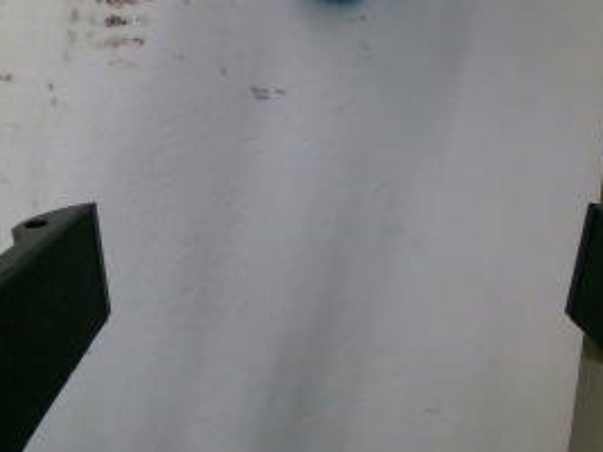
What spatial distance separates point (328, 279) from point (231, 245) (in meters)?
0.047

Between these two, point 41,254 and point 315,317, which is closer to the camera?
point 41,254

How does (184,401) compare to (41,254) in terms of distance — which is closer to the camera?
(41,254)

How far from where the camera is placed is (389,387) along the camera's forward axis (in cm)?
22.2

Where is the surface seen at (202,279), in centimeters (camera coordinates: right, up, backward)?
(-4.6, -2.4, -22.7)

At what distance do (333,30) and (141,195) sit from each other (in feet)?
0.394

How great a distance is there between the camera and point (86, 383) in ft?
0.737

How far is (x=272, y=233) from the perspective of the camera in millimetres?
227

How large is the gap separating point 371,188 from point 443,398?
9.9 centimetres

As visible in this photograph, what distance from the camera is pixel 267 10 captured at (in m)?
0.233

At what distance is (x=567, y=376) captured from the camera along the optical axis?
221mm

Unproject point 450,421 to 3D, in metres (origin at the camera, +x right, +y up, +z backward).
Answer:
(0.066, -0.087, -0.221)

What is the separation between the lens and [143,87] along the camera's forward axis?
0.760ft

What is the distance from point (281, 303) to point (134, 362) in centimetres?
7.3

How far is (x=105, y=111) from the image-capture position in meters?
0.232

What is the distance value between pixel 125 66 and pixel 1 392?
201 mm

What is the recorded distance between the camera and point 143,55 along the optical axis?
233 mm

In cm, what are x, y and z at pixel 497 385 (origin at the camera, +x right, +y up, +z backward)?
(8.7, -7.1, -22.2)

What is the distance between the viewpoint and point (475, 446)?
220mm

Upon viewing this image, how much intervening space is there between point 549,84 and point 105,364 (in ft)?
0.800

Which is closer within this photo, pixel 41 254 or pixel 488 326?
pixel 41 254
